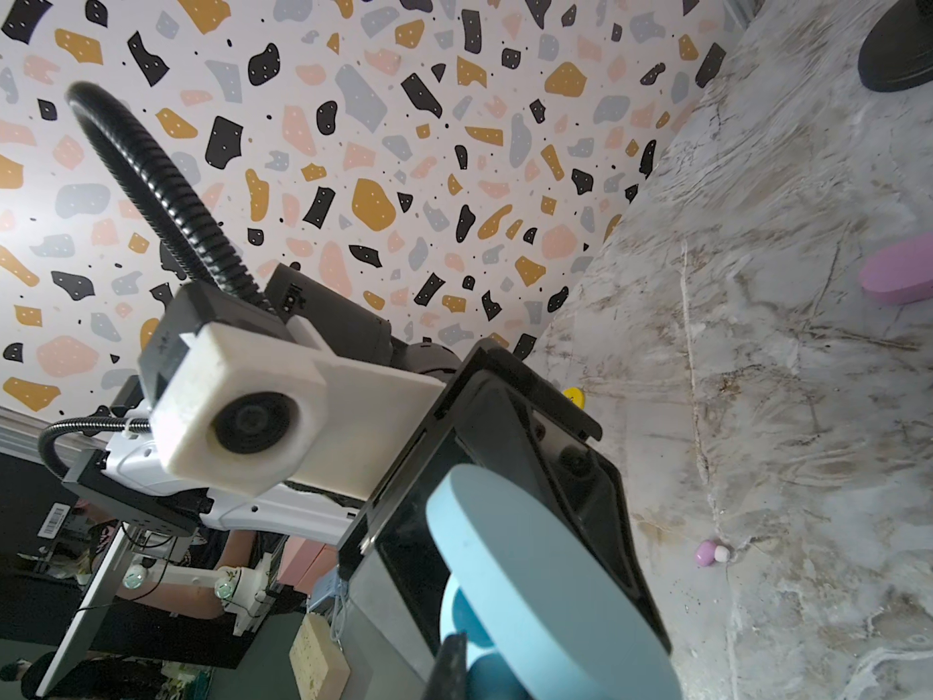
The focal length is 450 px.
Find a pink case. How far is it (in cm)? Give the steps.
Location: (911, 267)
Edges: (905, 240), (925, 299)
Size in pixels = √((925 - 905)² + (299 - 240)²) = 62 px
Physical size ≈ 4.4 cm
Depth = focal length · physical size / size in pixels = 450 · 4.4 / 62 = 31.9 cm
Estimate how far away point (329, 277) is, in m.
0.66
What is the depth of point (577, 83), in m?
0.65
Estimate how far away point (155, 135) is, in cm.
53.8
